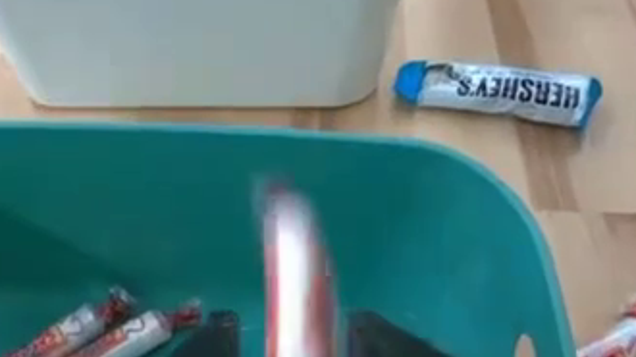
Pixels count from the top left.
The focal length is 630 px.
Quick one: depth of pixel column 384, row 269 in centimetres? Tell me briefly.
Roughly 20.7 cm from the viewpoint.
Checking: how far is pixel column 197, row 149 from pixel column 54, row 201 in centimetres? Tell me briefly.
5.5 cm or so.
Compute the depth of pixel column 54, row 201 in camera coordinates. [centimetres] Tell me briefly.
Estimated at 19.6 cm.
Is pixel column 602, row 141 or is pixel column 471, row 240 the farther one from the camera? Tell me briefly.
pixel column 602, row 141
